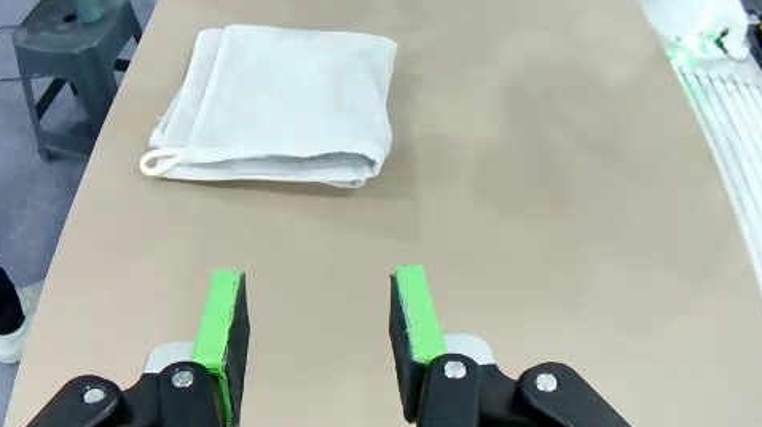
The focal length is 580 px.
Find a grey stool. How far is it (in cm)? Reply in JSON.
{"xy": [59, 48], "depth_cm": 127.4}
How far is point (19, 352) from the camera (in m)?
1.19
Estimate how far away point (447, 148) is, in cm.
49.4
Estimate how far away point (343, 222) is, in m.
0.44
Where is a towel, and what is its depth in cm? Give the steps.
Pixel: (276, 104)
Opposite edges: (173, 100), (386, 114)
Span in pixels = √((386 - 173)² + (114 - 100)²) = 213 px
True span ≈ 19.4 cm
Distance = focal length × true span / span in pixels = 580 × 19.4 / 213 = 52.8 cm
